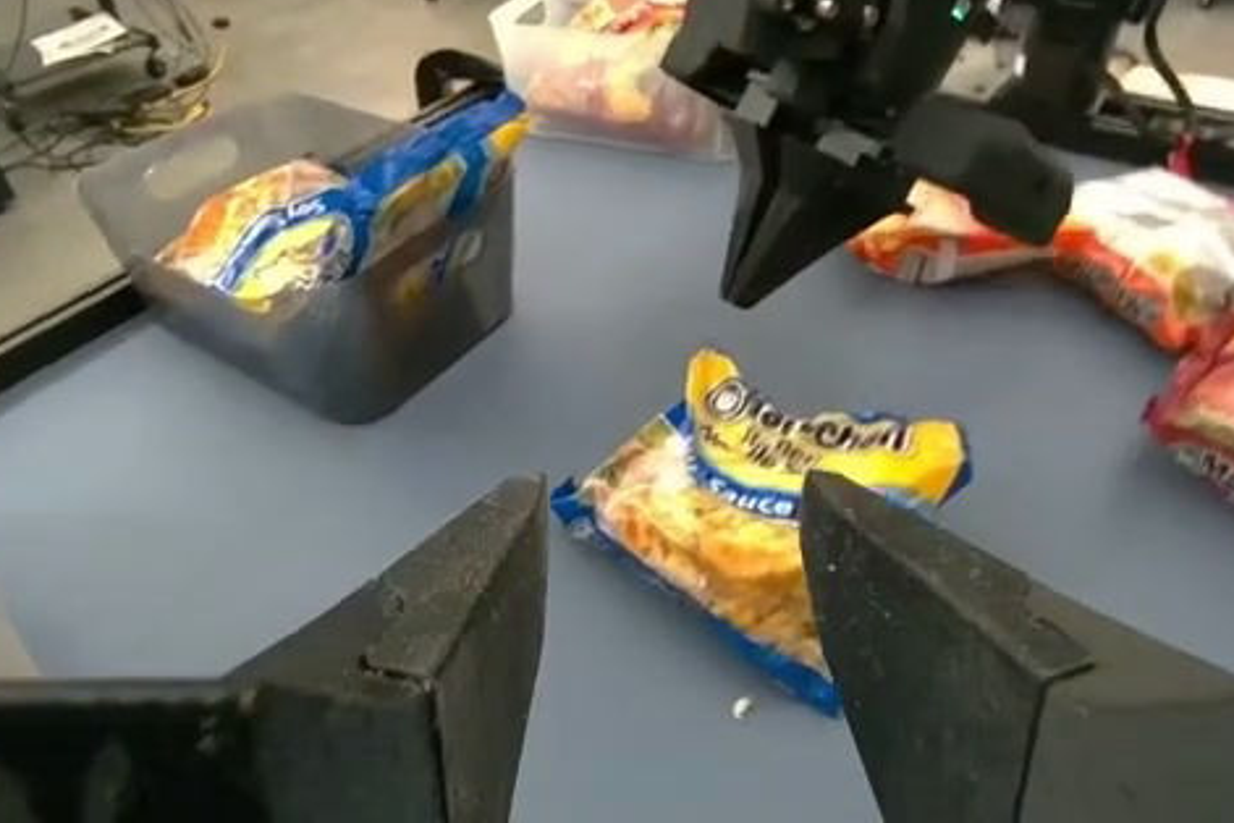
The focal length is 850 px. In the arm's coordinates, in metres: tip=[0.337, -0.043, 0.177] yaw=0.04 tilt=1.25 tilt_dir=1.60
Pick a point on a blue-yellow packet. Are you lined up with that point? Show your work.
Blue-yellow packet: at (763, 496)
Spot straight below the gripper: below the picture
Offset right in the picture ≈ 0.048 m
Offset up in the picture ≈ 0.128 m
Picture right, in the arm's axes = (cos(yaw), sin(yaw)) = (cos(0.04), sin(0.04)) = (0.999, 0.040)
Picture up, in the arm's axes = (-sin(yaw), cos(yaw)) = (-0.040, 0.999)
Move = offset right × picture right + offset up × picture up = 0.048 × (0.999, 0.040) + 0.128 × (-0.040, 0.999) = (0.043, 0.130) m
Goal = tip + move = (0.337, -0.043) + (0.043, 0.130) = (0.380, 0.087) m
Distance to move = √(0.043² + 0.130²) = 0.137 m
Lined up (within 0.02 m)? 0.137 ≥ 0.02, so no
